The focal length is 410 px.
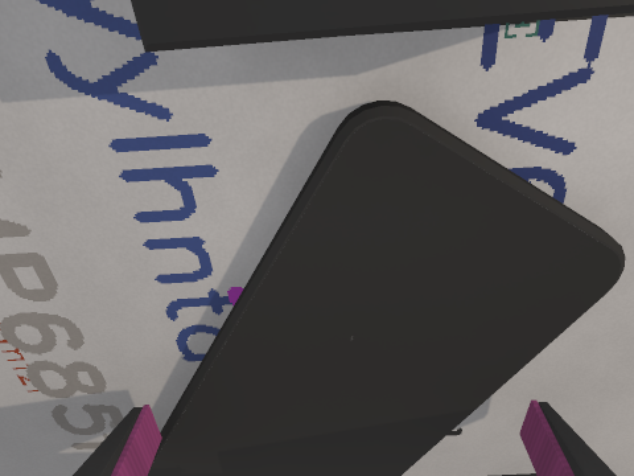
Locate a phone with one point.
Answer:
(385, 308)

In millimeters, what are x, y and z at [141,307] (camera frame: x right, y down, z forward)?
(-45, 18, 108)

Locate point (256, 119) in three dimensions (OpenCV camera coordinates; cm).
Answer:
(-1.2, -2.4, 8.3)

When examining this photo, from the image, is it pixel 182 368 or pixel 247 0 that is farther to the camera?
pixel 182 368

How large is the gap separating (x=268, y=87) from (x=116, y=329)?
77mm

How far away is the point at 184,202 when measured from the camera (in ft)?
0.30

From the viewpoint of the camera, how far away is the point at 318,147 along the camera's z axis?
3.35 inches

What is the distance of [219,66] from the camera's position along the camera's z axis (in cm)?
7.8

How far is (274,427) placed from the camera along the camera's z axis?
11.8cm

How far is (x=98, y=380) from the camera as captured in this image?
122mm

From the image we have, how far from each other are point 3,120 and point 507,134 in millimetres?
102

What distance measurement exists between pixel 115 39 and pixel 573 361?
137mm

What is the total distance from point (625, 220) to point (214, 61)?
0.316 ft

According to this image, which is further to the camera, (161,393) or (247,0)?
(161,393)

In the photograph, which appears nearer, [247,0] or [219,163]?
[247,0]

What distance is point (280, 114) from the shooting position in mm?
82

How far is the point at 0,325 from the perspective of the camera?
0.11 metres

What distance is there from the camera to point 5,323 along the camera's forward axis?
0.11 m
